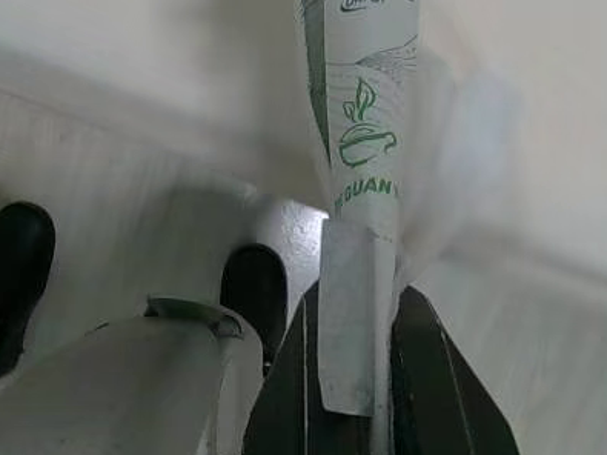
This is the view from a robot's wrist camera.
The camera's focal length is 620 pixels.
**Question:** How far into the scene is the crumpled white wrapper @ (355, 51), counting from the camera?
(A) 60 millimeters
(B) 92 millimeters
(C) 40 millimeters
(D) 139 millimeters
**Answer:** (B) 92 millimeters

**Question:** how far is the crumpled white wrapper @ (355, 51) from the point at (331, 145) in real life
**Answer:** 16 millimeters

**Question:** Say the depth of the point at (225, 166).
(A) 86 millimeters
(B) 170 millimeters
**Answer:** (B) 170 millimeters

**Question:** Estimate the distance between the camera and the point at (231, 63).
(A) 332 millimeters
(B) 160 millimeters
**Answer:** (B) 160 millimeters

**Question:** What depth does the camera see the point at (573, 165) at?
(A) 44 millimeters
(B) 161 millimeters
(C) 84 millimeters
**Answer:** (B) 161 millimeters

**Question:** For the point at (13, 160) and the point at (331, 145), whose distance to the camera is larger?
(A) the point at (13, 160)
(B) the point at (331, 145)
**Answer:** (A) the point at (13, 160)

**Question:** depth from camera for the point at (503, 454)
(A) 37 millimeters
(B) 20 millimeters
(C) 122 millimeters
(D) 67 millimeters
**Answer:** (D) 67 millimeters

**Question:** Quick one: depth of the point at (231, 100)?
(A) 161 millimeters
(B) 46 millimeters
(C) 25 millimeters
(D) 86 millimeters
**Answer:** (A) 161 millimeters

